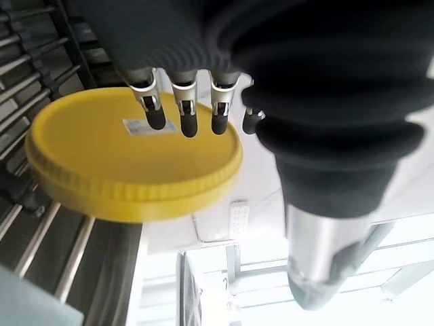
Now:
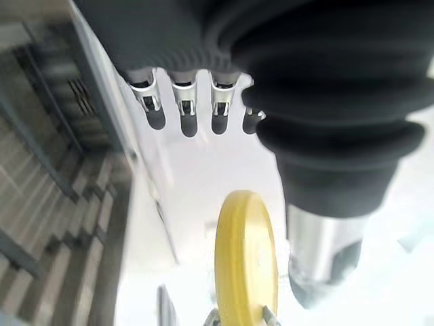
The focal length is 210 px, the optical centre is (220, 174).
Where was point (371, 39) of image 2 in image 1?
on the gripper
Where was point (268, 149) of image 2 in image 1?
on the gripper
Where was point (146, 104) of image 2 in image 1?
on the gripper
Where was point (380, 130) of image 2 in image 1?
on the gripper
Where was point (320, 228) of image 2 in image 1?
on the gripper
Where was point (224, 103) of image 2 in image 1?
on the gripper
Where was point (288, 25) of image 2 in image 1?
on the gripper
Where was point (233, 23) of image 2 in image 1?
on the gripper
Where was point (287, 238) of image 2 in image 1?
on the gripper
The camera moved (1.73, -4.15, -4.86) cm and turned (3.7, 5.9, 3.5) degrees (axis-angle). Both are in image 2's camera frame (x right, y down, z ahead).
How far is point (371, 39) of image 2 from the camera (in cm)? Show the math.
Match in image 1: it moves with the camera, so can't triangulate
Depth ≈ 3.8 cm
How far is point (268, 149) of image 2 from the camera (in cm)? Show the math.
Match in image 1: it moves with the camera, so can't triangulate
Depth ≈ 6.6 cm
